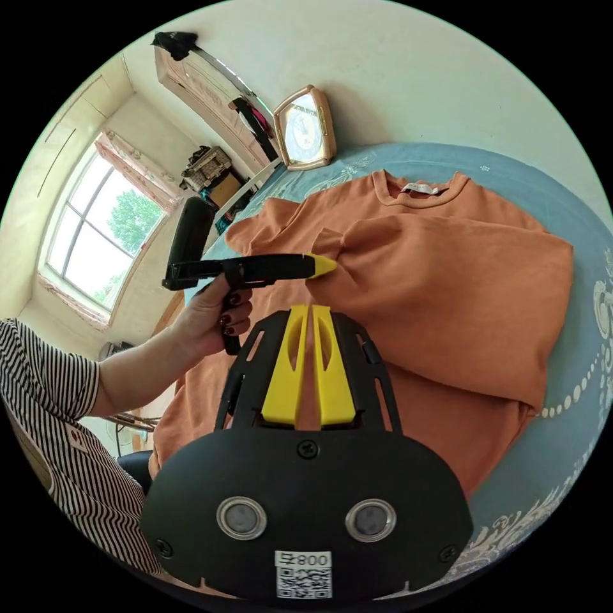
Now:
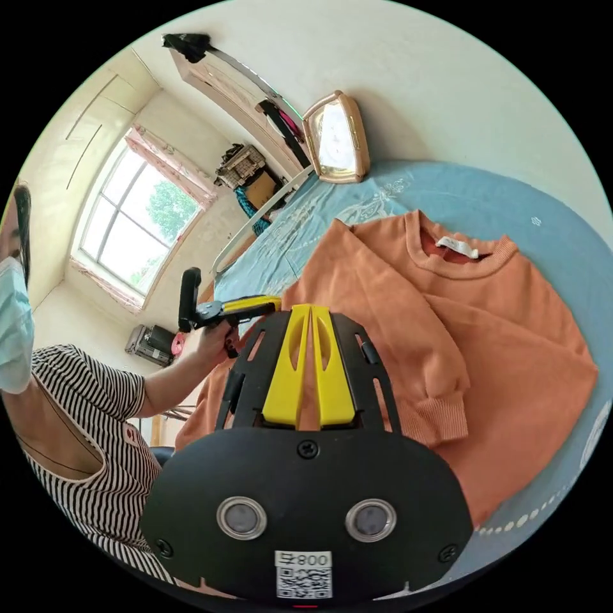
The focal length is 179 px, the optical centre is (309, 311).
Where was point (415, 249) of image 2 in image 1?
[384, 196]
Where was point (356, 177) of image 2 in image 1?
[324, 160]
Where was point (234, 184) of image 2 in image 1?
[200, 186]
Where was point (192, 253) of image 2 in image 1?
[157, 260]
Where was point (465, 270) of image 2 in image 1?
[429, 200]
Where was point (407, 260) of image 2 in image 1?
[378, 205]
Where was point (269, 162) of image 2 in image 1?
[234, 163]
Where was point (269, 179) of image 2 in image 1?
[234, 180]
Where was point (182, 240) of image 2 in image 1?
[146, 248]
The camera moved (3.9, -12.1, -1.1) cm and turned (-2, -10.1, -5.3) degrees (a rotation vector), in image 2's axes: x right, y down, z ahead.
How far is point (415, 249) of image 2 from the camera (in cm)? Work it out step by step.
In image 1: (384, 196)
Lens distortion: too large to triangulate
Estimated depth ≈ 27.5 cm
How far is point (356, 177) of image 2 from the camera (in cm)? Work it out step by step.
In image 1: (324, 160)
Lens distortion: too large to triangulate
Estimated depth ≈ 52.9 cm
